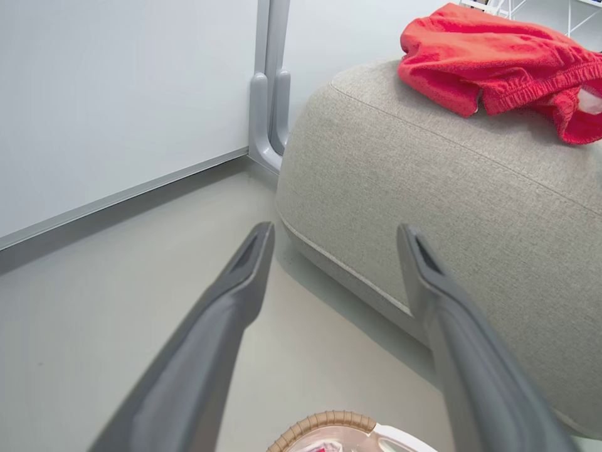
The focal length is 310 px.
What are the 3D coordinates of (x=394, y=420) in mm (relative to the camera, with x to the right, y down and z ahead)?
(124, 259, 399)

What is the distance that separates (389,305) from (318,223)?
147 millimetres

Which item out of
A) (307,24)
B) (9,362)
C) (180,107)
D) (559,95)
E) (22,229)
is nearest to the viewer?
(559,95)

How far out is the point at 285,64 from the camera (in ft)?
2.10

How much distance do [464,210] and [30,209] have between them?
55.3 cm

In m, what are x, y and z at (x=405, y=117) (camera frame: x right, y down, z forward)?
(0.114, -0.119, 0.320)

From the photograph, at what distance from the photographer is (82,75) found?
0.39m

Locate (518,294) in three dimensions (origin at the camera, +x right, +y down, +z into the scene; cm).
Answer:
(21.6, 6.8, 28.5)

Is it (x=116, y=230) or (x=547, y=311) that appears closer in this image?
(x=547, y=311)

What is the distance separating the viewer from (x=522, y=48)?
25.5cm

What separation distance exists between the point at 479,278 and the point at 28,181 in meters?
0.56

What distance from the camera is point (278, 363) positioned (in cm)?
43.4

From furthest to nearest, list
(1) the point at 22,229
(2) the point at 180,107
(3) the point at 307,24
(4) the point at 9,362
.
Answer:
(3) the point at 307,24, (2) the point at 180,107, (1) the point at 22,229, (4) the point at 9,362

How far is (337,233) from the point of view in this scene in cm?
40.5

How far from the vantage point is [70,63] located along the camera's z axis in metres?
0.38

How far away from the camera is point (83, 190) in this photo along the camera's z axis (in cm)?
47.5

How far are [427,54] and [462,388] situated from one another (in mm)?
335

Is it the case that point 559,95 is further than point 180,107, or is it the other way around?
point 180,107

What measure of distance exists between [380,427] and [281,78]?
2.058 ft

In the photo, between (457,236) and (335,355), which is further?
(335,355)

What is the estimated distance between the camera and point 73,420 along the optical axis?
13.93 inches

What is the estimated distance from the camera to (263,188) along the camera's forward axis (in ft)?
2.33

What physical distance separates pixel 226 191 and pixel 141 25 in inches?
13.44
